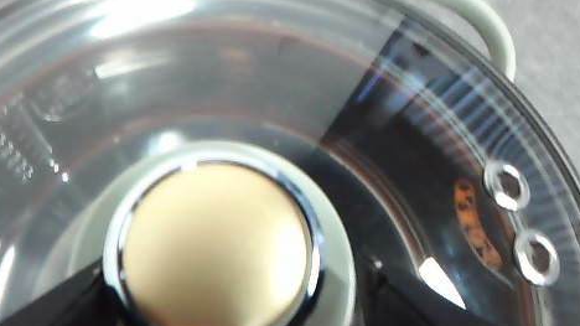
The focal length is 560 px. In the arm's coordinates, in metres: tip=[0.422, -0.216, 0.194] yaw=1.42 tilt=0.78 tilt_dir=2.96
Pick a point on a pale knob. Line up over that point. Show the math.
Pale knob: at (215, 254)
Where the gripper would land: (239, 269)
Offset right in the image ≈ -0.005 m
Offset up in the image ≈ -0.001 m
Image right, in the arm's axes = (cos(yaw), sin(yaw)) = (cos(1.42), sin(1.42)) = (0.150, 0.989)
Image up, in the arm's axes = (-sin(yaw), cos(yaw)) = (-0.989, 0.150)
Move = offset right · image right + offset up · image up = -0.005 · (0.150, 0.989) + (-0.001) · (-0.989, 0.150) = (0.000, -0.005) m
Target = tip + move = (0.422, -0.216) + (0.000, -0.005) = (0.422, -0.221) m
Distance to move = √(0.000² + (-0.005)²) = 0.005 m
Lined up to begin with (within 0.02 m)? 0.005 < 0.02, so yes
